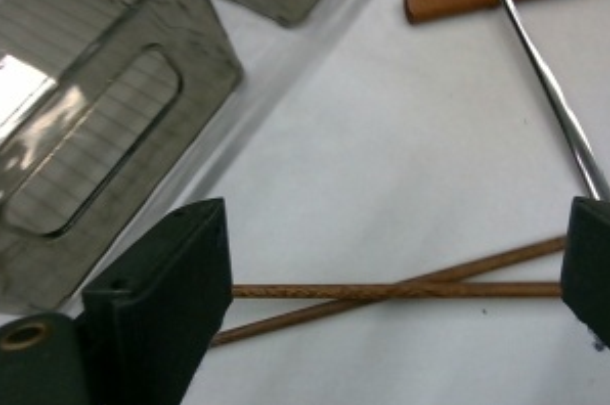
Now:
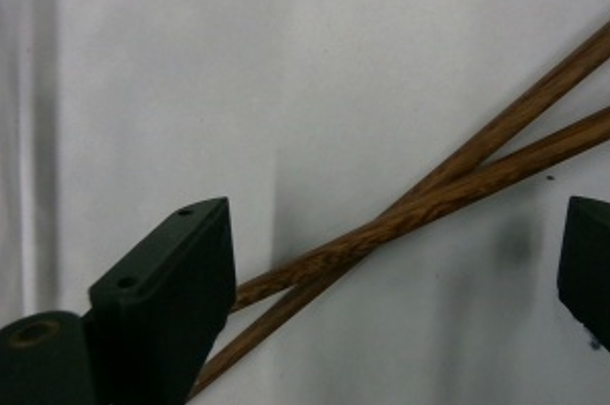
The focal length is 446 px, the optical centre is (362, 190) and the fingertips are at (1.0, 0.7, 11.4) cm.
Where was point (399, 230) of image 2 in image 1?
[390, 293]
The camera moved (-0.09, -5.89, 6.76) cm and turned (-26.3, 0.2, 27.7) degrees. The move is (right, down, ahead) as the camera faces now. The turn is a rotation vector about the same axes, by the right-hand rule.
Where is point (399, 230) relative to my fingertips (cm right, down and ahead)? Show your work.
In image 1: (390, 293)
Lens distortion: small
With the camera's turn undone = (390, 293) rotated by (26.3, -0.2, -27.7) degrees = (384, 68)
Parallax in y = 68 - 230 = -162 px
Pixels from centre = 68 - 190 = -122 px
Depth = (focal length · move down - pixels from centre · move ahead) / parallax = (446 · (-5.89) - (-122) · 6.76) / (-162) = (-2626.94 - (-824.72)) / (-162) = -1802.22 / (-162) = 11.1 cm
Right of the camera = (x - centre x) · depth / focal length = (399 - 362) · 11.1 / 446 = 0.9 cm
Down from the camera = (y - centre y) · depth / focal length = (230 - 190) · 11.1 / 446 = 1.0 cm
Offset = (right, down, depth) - fingertips = (0.9, 1.0, 11.1) - (1.0, 0.7, 11.4) = (-0.1, 0.3, -0.3) cm
Would the fingertips close on that exact spot? yes
